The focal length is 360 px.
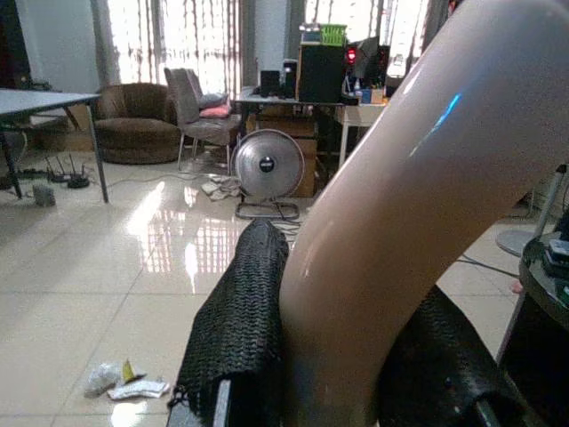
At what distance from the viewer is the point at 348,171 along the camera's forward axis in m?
0.062

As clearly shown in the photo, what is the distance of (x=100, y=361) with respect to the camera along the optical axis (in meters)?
1.061

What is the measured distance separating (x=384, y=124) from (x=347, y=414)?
0.053 meters

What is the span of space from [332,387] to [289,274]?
0.021 metres

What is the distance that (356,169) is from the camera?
2.41 inches

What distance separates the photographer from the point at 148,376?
101.5 centimetres

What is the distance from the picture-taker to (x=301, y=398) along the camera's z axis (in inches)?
2.56

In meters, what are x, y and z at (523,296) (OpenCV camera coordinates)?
(0.634, 0.228, 0.957)

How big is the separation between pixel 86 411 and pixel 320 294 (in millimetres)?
1116

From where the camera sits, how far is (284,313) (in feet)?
0.207

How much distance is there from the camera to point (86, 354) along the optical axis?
1.081 m

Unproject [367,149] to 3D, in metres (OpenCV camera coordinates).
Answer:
(0.014, -0.011, 0.062)

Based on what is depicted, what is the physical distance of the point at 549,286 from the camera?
0.839 meters

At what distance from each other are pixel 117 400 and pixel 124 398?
0.017 m

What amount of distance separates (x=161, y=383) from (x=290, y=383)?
1.082 m

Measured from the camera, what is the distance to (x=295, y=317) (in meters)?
0.061

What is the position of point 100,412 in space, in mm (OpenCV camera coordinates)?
(-473, 512, 914)
